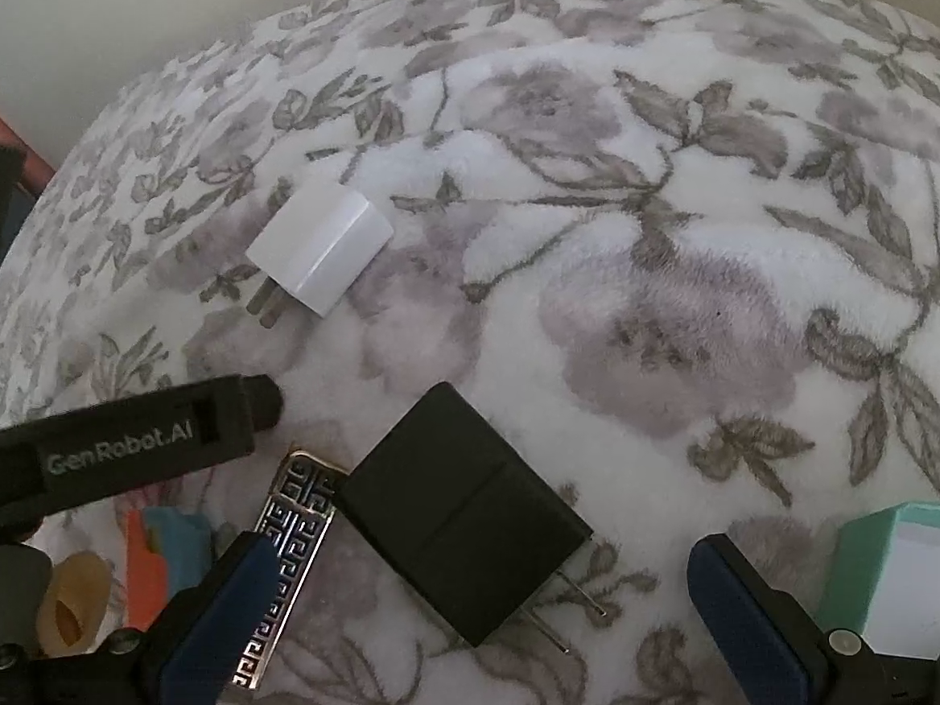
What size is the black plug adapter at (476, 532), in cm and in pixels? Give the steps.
Physical span ≈ 5.1 cm
Endpoints: (384, 438), (536, 592)
Span in the image = √((536 - 384)² + (592 - 438)²) = 216 px
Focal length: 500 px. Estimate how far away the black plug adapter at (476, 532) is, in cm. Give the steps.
Distance from the camera = focal length × physical span / span in the image = 500 × 5.1 / 216 = 11.8 cm
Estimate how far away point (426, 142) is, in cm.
18.1
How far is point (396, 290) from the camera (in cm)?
17.2
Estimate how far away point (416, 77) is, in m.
0.21
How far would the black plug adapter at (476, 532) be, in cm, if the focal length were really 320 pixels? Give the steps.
Distance from the camera = focal length × physical span / span in the image = 320 × 5.1 / 216 = 7.6 cm
